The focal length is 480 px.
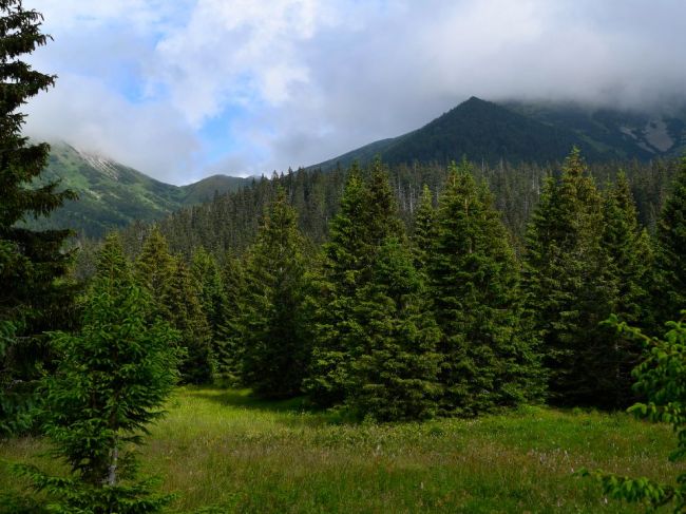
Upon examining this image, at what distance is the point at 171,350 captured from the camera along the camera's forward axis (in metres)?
6.19

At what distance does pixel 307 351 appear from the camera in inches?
1350

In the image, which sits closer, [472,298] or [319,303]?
[472,298]

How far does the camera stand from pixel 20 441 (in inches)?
566

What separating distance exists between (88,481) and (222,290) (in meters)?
56.6

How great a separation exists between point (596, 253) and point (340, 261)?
1564 centimetres

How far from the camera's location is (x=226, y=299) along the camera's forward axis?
186ft

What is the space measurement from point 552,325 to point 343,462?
68.6 feet

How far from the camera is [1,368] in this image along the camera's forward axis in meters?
12.1

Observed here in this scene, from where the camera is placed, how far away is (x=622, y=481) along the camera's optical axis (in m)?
3.45

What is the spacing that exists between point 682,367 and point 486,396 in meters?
21.9

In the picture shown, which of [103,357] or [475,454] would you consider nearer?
[103,357]

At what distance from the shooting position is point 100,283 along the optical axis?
255 inches

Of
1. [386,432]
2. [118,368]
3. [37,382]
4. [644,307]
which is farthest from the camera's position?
[644,307]

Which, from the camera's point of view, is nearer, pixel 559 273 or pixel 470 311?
pixel 470 311

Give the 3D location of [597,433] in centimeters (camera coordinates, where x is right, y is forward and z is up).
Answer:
(818, 1556, -566)

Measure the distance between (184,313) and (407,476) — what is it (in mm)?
40429

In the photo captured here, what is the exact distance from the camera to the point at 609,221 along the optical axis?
30.8 m

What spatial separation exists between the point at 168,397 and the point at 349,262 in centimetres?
2388

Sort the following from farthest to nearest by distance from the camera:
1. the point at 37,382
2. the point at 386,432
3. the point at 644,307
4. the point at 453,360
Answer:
1. the point at 644,307
2. the point at 453,360
3. the point at 386,432
4. the point at 37,382

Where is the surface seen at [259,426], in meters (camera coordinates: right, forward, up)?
(-3.99, 23.08, -8.09)

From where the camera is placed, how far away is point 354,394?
23844mm

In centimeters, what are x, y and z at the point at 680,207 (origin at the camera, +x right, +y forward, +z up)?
(1933, 2780, 284)
